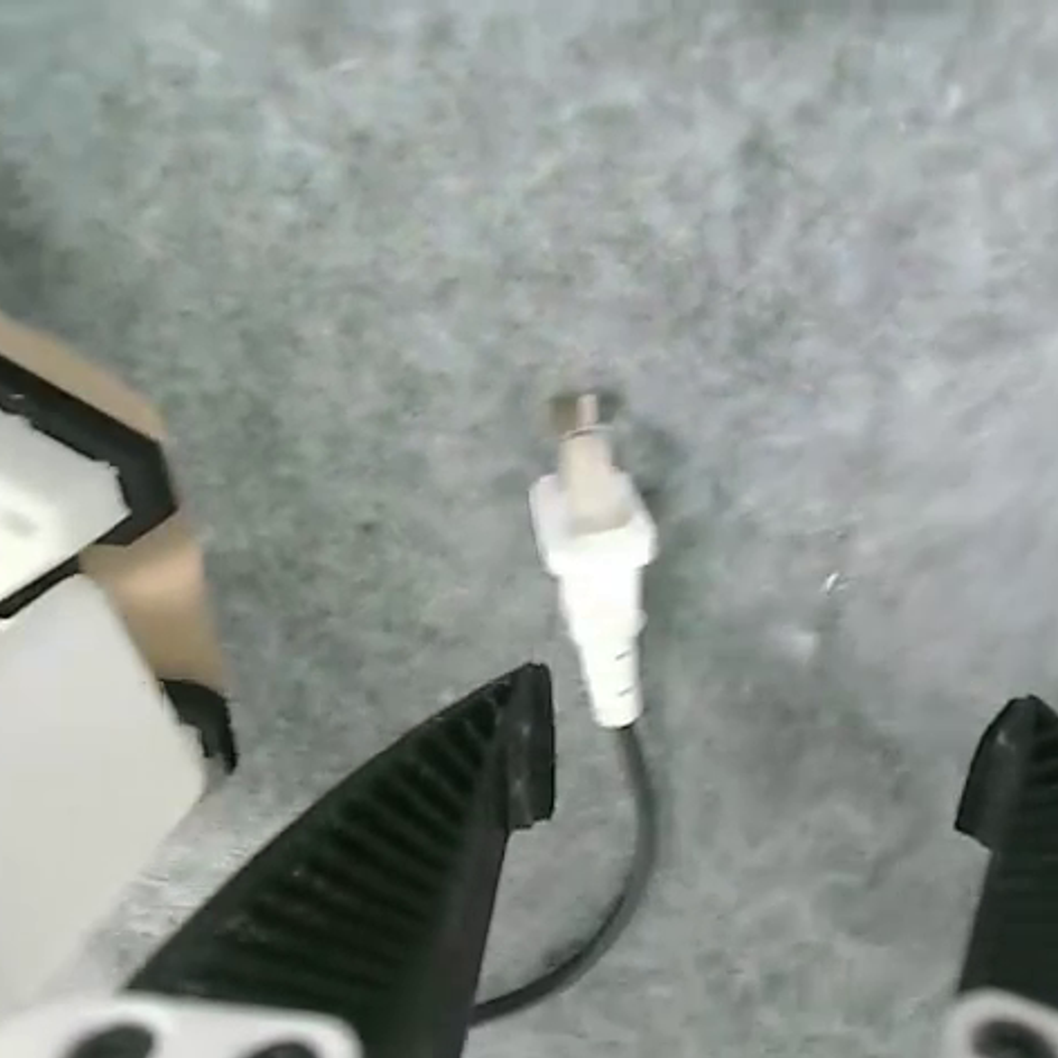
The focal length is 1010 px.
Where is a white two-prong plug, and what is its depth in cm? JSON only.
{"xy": [595, 527], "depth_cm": 15.0}
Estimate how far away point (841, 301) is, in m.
0.133
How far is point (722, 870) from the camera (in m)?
0.188
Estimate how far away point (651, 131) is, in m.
0.128
